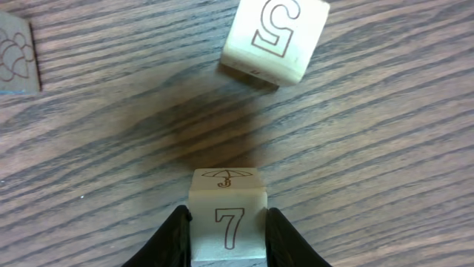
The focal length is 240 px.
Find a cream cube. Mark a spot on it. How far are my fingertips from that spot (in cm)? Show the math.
Where the fingertips would meet: at (234, 220), depth ≈ 9.5 cm
Cream cube: at (277, 25), depth ≈ 8.1 cm
Forward = object depth − fingertip depth = 8.1 − 9.5 = -1.4 cm
Right of the fingertips ≈ 1.4 cm
Down from the fingertips ≈ -7.1 cm
Total distance = √(forward² + right² + down²) = √((-1.4)² + 1.4² + (-7.1)²) = 7.4 cm
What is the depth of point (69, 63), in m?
0.107
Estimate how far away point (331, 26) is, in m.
0.112
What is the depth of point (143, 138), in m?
0.115
